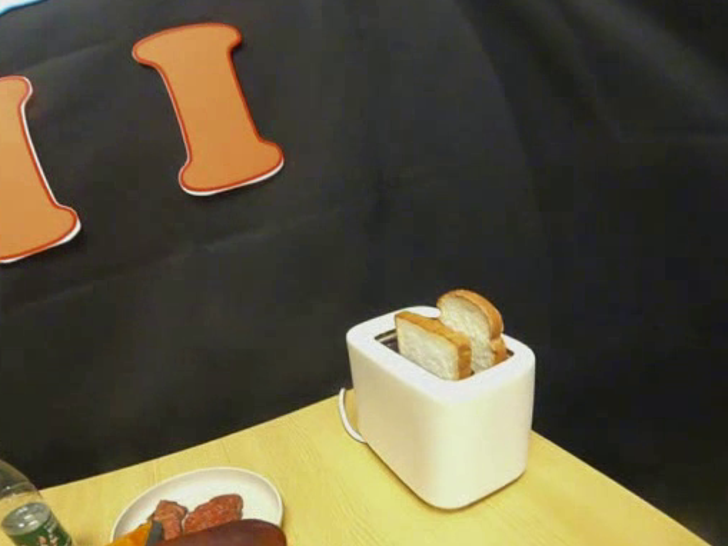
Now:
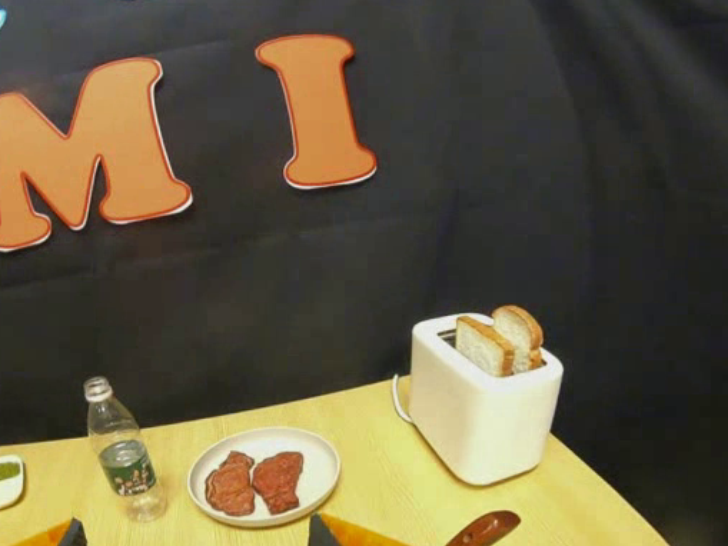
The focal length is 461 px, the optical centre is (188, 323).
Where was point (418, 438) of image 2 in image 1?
[374, 460]
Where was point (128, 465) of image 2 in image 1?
[31, 531]
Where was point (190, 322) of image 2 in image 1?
[102, 359]
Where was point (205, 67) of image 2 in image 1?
[79, 77]
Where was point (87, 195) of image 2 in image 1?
out of view
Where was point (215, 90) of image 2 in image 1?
[92, 100]
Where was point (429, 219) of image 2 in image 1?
[351, 209]
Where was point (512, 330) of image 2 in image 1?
[464, 320]
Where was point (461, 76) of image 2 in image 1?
[364, 49]
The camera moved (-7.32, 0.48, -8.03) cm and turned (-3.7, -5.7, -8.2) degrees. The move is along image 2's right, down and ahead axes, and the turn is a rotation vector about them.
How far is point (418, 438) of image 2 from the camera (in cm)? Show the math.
Same point in image 1: (374, 460)
Lens distortion: too large to triangulate
Depth: about 56.5 cm
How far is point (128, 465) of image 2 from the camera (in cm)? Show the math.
Same point in image 1: (31, 531)
Lens distortion: too large to triangulate
Depth: about 51.4 cm
